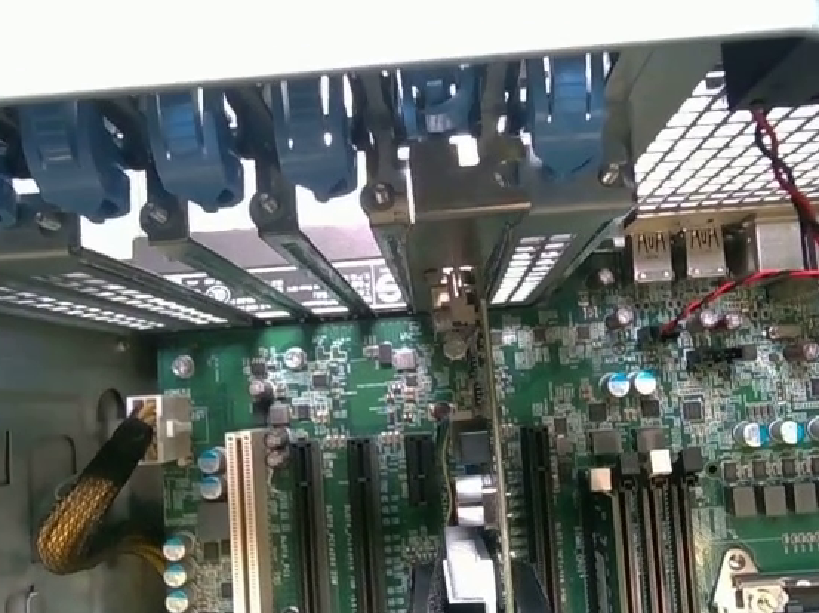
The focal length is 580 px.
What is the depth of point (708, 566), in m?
0.204
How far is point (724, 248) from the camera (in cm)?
19.9
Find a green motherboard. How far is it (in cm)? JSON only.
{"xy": [695, 415], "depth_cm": 20.7}
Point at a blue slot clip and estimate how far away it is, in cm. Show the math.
Pixel: (311, 135)
Opposite edges: (277, 144), (349, 133)
Apparent span = √((349 − 277)² + (144 − 133)²) = 73 px
True span ≈ 1.2 cm
Depth = focal length × true span ÷ apparent span = 580 × 1.2 ÷ 73 = 9.5 cm
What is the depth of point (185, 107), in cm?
9.0
